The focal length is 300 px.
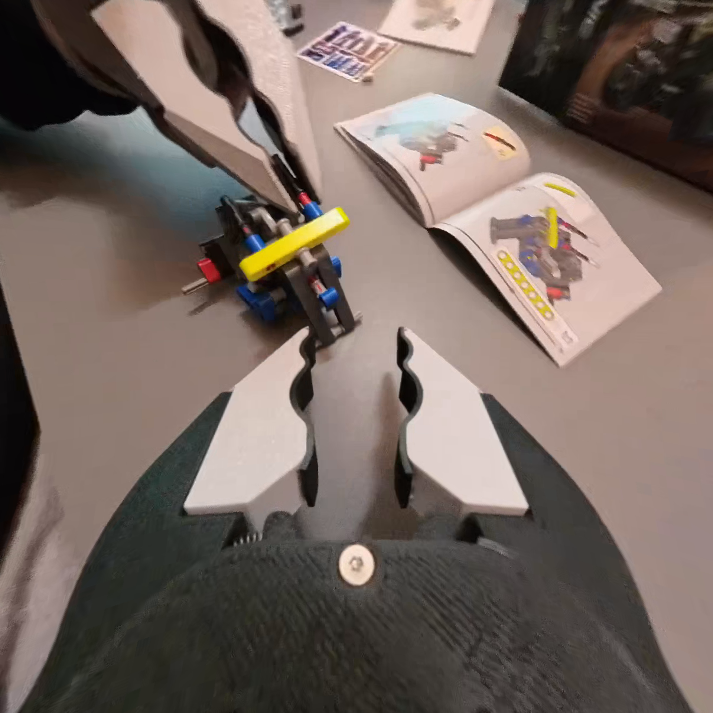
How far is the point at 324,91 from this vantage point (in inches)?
11.15

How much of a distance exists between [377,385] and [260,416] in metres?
0.101

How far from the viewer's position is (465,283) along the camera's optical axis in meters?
0.205

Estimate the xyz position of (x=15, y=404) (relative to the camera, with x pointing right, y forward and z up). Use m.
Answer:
(-0.209, 0.184, -0.029)

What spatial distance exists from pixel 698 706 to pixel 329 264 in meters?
0.250

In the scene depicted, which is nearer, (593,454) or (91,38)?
(91,38)

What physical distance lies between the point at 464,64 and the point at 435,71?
0.112 feet

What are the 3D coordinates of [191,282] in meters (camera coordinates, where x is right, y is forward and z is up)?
(-0.103, 0.187, 0.046)

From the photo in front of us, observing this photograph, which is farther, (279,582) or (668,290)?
(668,290)

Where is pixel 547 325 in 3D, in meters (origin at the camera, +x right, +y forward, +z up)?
(0.121, 0.189, 0.019)

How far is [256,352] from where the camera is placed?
0.183m

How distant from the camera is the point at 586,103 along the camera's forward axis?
0.249 m

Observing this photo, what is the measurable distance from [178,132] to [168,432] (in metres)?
0.145

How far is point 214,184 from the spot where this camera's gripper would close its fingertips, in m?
0.183

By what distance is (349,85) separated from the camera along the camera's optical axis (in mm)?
287

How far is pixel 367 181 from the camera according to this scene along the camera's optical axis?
0.240 metres

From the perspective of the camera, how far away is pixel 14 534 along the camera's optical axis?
175 millimetres

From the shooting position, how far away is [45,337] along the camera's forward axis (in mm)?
183

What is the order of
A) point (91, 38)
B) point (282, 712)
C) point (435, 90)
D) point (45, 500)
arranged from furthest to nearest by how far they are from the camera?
point (435, 90) → point (45, 500) → point (91, 38) → point (282, 712)

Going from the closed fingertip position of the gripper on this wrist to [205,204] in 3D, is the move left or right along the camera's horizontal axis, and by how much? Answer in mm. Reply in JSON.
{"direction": "left", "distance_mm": 115}

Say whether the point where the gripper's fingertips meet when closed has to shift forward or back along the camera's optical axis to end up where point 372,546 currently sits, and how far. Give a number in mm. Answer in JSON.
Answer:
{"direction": "back", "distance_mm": 100}

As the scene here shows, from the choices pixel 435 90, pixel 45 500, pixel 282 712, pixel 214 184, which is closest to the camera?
pixel 282 712

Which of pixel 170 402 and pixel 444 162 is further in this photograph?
pixel 444 162

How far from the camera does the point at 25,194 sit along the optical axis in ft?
0.740

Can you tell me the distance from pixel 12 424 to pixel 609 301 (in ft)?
1.259

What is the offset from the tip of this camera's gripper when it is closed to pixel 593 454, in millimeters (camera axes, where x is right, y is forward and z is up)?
(129, 11, -68)
